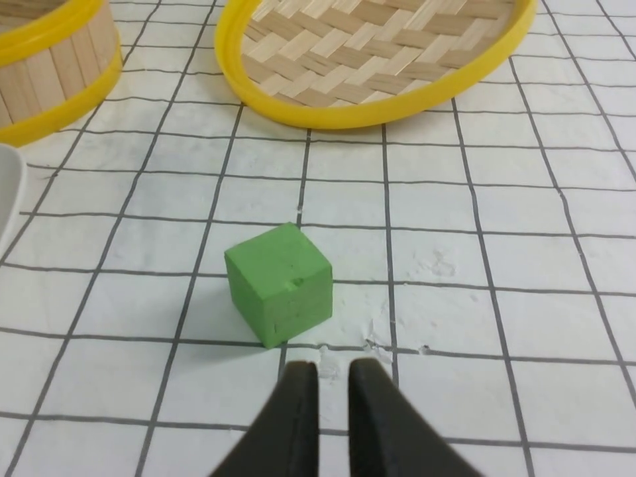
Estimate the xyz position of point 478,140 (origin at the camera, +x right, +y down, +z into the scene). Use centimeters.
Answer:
(10.1, -6.1, 38.1)

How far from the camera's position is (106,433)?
0.761 feet

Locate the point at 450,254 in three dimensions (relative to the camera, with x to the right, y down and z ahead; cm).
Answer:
(6.7, 0.8, 30.7)

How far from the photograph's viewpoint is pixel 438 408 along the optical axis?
0.242 m

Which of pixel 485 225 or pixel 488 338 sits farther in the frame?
pixel 485 225

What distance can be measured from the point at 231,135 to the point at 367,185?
100mm

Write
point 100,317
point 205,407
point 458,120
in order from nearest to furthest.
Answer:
point 205,407 → point 100,317 → point 458,120

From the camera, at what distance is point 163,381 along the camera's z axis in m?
0.250

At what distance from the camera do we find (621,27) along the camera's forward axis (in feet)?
1.654

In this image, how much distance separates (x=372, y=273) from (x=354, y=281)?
0.010m

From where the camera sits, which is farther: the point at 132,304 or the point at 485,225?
the point at 485,225

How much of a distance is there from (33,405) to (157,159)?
0.171m

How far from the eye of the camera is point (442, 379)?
25.2 cm

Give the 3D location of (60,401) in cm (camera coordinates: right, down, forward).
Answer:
(-10.5, 6.6, 24.2)

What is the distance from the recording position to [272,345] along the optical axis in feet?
0.854

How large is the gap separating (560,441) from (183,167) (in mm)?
246

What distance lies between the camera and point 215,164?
1.188 ft

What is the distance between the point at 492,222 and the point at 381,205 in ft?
0.196

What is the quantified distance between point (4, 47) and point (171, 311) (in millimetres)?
187

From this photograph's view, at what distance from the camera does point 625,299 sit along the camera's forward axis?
28.5 cm

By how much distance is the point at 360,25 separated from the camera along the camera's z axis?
1.472 ft

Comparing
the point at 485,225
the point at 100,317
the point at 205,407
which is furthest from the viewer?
the point at 485,225

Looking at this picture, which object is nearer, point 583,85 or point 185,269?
point 185,269
